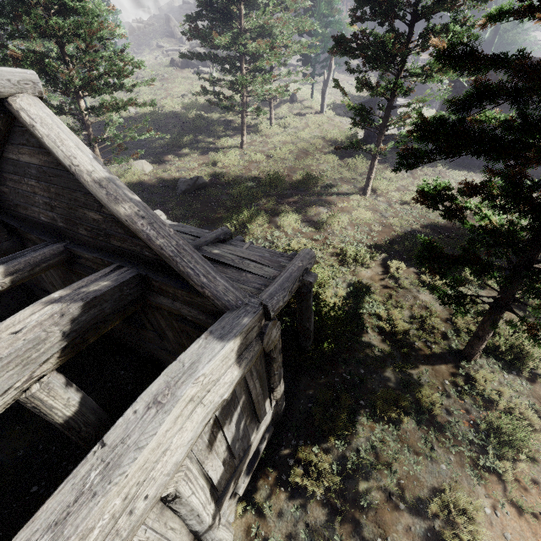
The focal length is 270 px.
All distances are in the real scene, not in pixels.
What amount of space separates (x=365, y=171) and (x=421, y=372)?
14408mm

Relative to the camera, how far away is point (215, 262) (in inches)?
216

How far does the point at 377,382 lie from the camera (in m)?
7.24

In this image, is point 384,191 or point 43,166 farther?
point 384,191

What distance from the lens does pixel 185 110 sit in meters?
25.0

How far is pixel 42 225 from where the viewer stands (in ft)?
19.1

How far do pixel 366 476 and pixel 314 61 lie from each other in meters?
33.0

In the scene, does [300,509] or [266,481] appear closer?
[300,509]

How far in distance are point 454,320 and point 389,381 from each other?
143 inches

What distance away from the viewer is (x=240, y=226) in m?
12.8

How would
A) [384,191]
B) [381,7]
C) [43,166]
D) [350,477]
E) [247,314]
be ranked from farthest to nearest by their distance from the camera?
[384,191] → [381,7] → [350,477] → [43,166] → [247,314]

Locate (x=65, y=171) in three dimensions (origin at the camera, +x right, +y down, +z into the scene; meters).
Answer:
(-3.45, -1.67, 4.55)

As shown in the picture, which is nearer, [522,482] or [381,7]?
[522,482]

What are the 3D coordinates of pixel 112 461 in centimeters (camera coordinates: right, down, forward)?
(-136, 165, 234)

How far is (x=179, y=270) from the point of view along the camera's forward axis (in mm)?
4055

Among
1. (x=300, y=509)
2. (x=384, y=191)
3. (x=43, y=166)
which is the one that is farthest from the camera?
(x=384, y=191)

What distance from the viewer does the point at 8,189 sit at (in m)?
5.77

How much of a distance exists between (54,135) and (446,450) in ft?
32.0

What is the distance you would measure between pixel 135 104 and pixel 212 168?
696 centimetres

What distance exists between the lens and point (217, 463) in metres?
3.86

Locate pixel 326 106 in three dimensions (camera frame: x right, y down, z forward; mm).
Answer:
(5328, -15585, 25641)

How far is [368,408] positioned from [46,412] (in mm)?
6484

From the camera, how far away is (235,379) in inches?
143
